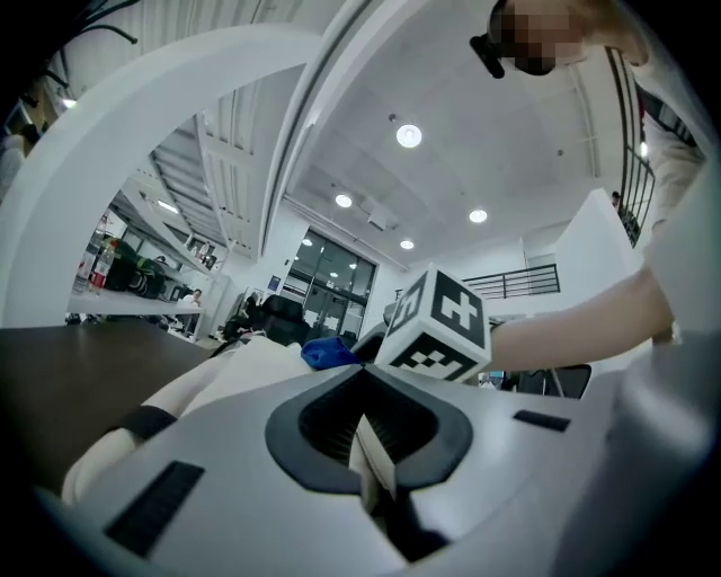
Along the camera's viewing axis, the surface at [409, 186] is 16.3 ft out.
From the viewpoint of this photo, the surface at [513, 215] is 14.3 ft away.
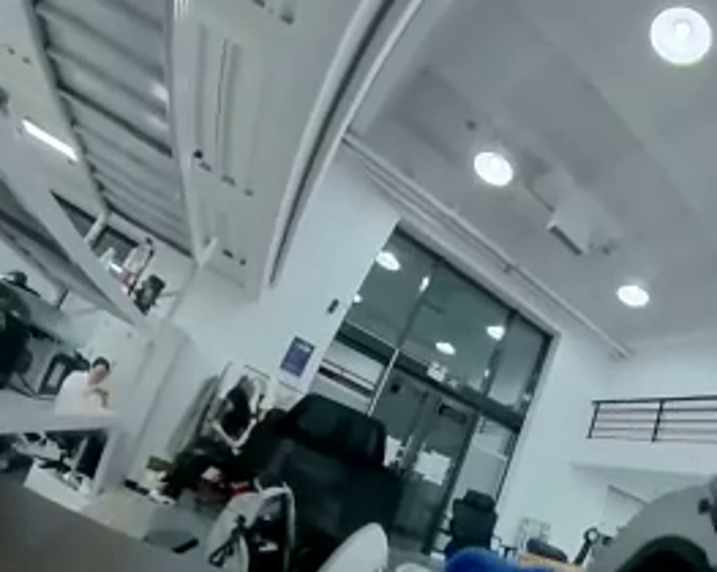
Along the camera's viewing axis, the surface at [669, 355] is 18.4 ft out.
From the viewpoint of this photo, the surface at [445, 371] is 20.6 ft away.
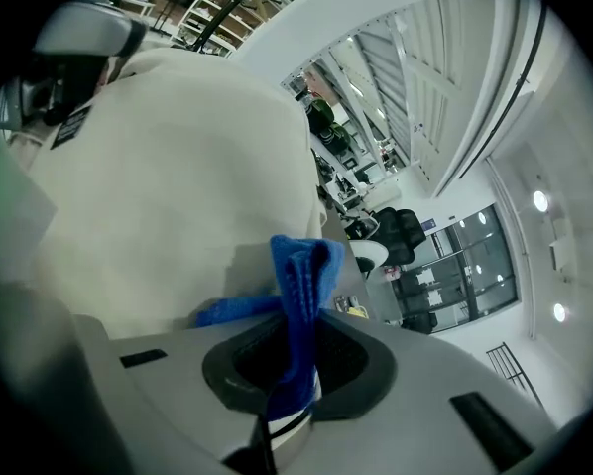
Along the camera's viewing axis, the surface at [348, 255] is 1.8 ft out.
From the viewpoint of this photo, the surface at [411, 121] is 3.0 ft away.
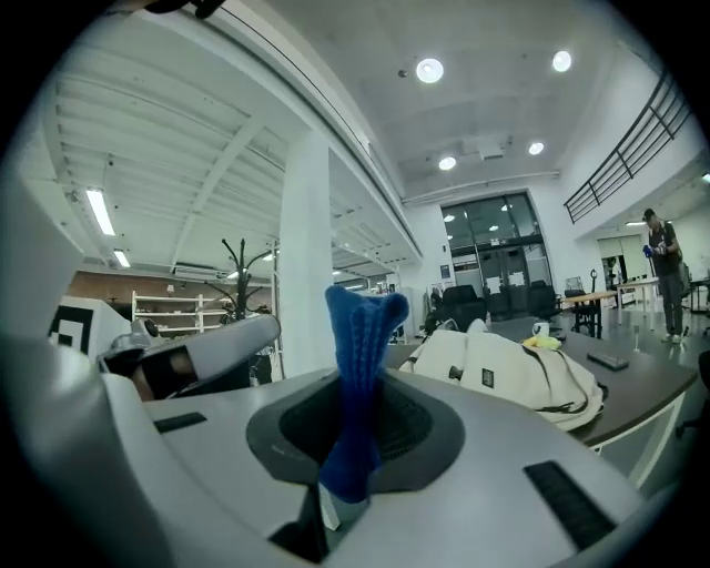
Along the camera's viewing axis, the surface at [281, 281] is 3.0 ft out.
From the viewpoint of this photo, the surface at [274, 277] is 4.5 ft away.
